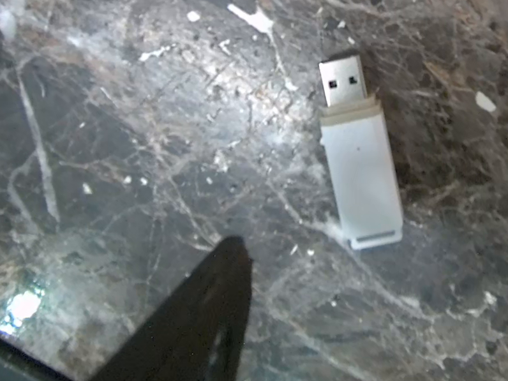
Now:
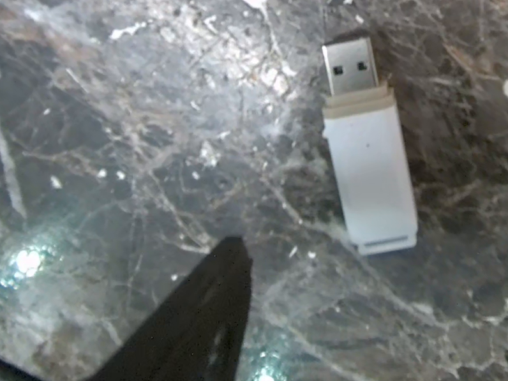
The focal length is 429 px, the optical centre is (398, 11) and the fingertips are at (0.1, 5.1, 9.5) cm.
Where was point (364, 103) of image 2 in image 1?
[355, 112]
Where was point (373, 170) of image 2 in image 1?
[363, 173]
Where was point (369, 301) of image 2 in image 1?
[362, 295]
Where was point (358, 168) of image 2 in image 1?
[350, 171]
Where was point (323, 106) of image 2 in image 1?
[320, 116]
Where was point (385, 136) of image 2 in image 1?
[373, 141]
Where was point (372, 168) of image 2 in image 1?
[362, 171]
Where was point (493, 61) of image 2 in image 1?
[466, 75]
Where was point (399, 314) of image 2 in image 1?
[389, 307]
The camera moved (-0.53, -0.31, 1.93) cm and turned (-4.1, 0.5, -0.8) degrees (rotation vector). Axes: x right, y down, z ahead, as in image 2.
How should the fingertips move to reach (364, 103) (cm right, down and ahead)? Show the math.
Match in image 1: (355, 112)
Lens distortion: small, but non-square pixels can throw off triangulation
Depth ≈ 10.5 cm
Right of the camera ≈ -0.8 cm
Down from the camera ≈ 2.1 cm
Offset = (right, down, depth) - fingertips = (-0.8, 2.1, 10.5) - (0.1, 5.1, 9.5) = (-0.9, -3.0, 1.0) cm
Between the fingers? no
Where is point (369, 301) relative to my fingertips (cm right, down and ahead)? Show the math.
Match in image 1: (362, 295)
Lens distortion: small
With the camera's turn undone = (362, 295) rotated by (4.1, -0.5, 0.8) degrees = (356, 252)
Shift in y = 252 - 301 = -49 px
Pixels from centre = 252 - 11 = 241 px
Depth = (focal length × move down - pixels from centre × move ahead) / shift = (429 × (-0.31) - 241 × 1.93) / (-49) = (-132.99 - 465.13) / (-49) = -598.12 / (-49) = 12.2 cm
Right of the camera ≈ -0.8 cm
Down from the camera ≈ 7.7 cm
Offset = (right, down, depth) - fingertips = (-0.8, 7.7, 12.2) - (0.1, 5.1, 9.5) = (-0.9, 2.6, 2.7) cm
Between the fingers? no
